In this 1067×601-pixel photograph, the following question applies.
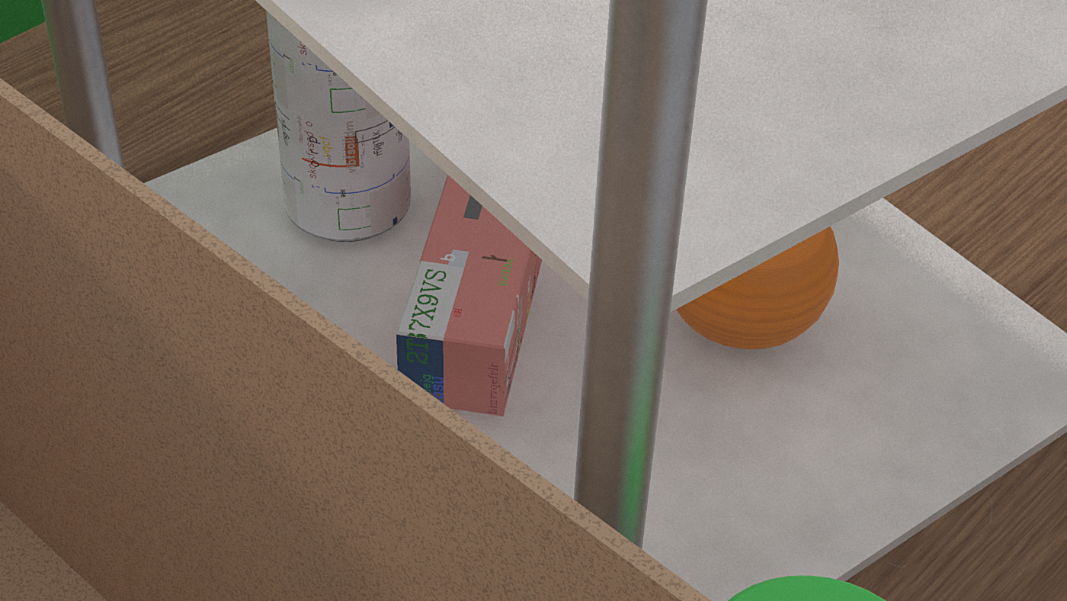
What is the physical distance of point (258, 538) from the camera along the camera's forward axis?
17.95 inches

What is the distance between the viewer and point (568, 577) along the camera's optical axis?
34.8cm

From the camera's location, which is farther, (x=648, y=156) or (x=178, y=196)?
(x=178, y=196)

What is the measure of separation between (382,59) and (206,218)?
0.255m

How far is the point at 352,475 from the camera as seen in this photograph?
39.5 cm

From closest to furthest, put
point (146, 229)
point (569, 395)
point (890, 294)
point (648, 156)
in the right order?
point (648, 156) → point (146, 229) → point (569, 395) → point (890, 294)

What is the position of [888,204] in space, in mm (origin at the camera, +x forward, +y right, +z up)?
(738, 152, 41)

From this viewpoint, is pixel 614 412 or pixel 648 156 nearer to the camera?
pixel 648 156

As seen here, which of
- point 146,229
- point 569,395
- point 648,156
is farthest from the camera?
point 569,395

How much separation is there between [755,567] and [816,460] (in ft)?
0.185

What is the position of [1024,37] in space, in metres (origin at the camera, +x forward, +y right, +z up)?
(0.501, 0.143, 0.077)

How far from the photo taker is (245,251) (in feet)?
2.310

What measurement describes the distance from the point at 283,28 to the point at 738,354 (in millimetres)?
214

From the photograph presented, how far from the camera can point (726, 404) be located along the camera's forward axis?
25.62 inches

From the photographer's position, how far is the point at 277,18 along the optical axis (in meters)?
0.505

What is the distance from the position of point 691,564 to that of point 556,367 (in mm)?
104

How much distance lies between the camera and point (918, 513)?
61.5 cm

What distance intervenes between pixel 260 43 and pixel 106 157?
417 mm

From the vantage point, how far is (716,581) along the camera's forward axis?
591 millimetres

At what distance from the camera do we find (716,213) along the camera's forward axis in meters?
0.440

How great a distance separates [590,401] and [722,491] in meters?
0.209

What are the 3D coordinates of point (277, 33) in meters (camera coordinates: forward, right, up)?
(0.645, -0.096, 0.100)

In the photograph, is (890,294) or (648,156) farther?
(890,294)
